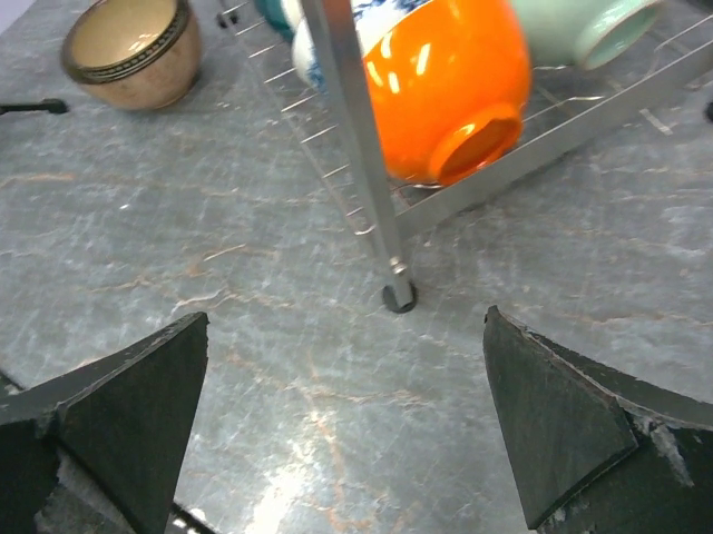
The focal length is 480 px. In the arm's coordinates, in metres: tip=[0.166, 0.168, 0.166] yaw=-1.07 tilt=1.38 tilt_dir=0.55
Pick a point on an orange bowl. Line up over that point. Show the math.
Orange bowl: pixel (448, 75)
Where the gripper would land: (406, 419)
Error right in the image ≈ 0.043 m
Error up in the image ≈ 0.134 m
Image right, in the arm's axes = (cos(yaw), sin(yaw)) = (cos(-1.07), sin(-1.07)) = (0.480, -0.877)
Image up, in the arm's axes = (-sin(yaw), cos(yaw)) = (0.877, 0.480)
Move = error right × image right + error up × image up = 0.043 × (0.480, -0.877) + 0.134 × (0.877, 0.480) = (0.138, 0.027) m
New position = tip + move = (0.166, 0.168) + (0.138, 0.027) = (0.304, 0.195) m
Length of the move = √(0.138² + 0.027²) = 0.141 m
Lined up to begin with (within 0.02 m)? 0.141 ≥ 0.02, so no
